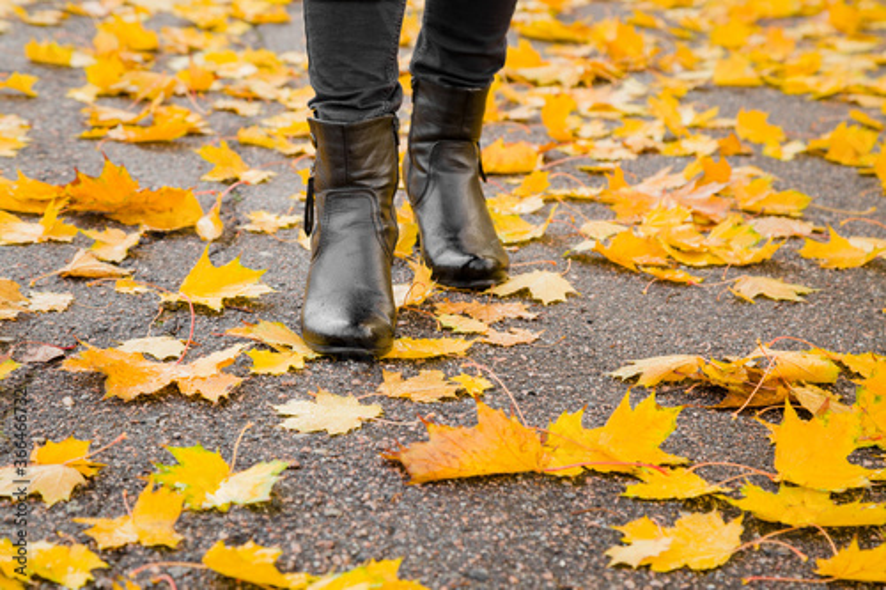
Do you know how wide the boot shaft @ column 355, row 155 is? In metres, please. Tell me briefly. Around 0.09 meters across.
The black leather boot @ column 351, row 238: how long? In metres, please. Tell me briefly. 0.25 meters, roughly.
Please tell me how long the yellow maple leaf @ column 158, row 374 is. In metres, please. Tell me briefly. Maybe 0.18 meters.
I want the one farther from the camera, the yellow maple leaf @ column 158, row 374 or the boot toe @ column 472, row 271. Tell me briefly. The boot toe, I'd say.
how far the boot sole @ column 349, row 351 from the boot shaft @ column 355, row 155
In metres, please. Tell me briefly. Approximately 0.21 meters.
